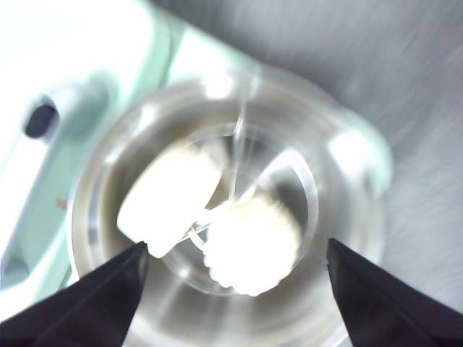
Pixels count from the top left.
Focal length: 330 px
**Question:** Looking from the camera, where would a wedge on the smooth cylindrical bun at column 170, row 196 stop it from drifting sideways into the ridged shell-shaped bun at column 252, row 244, right or left?
**Answer:** right

**Question:** When pixel columns are numbered from the right, which object has the smaller column index, the ridged shell-shaped bun at column 252, row 244 or the smooth cylindrical bun at column 170, row 196?
**Answer:** the ridged shell-shaped bun

